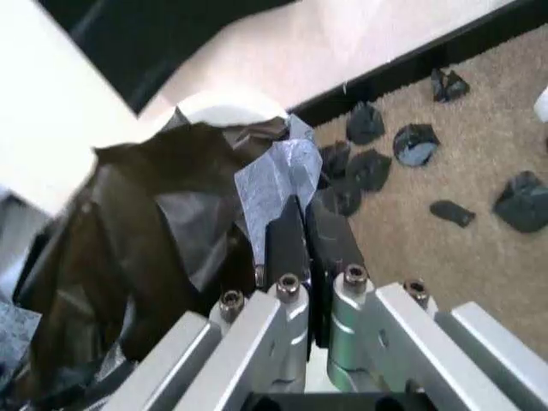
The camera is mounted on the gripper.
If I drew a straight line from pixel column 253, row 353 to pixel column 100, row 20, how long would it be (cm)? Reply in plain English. ~40.6 centimeters
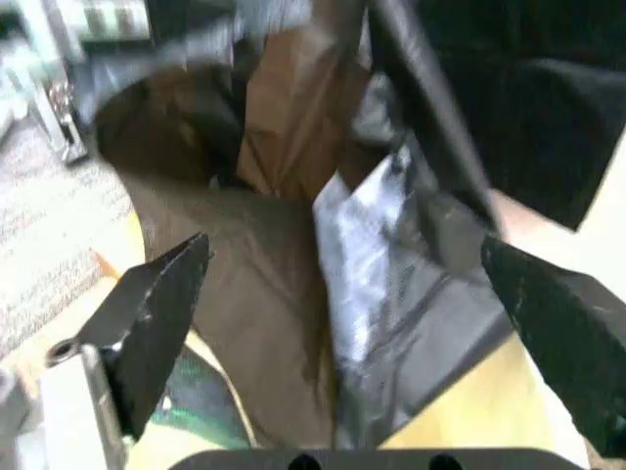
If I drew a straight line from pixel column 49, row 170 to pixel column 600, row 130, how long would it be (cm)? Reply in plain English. ~133.2 centimeters
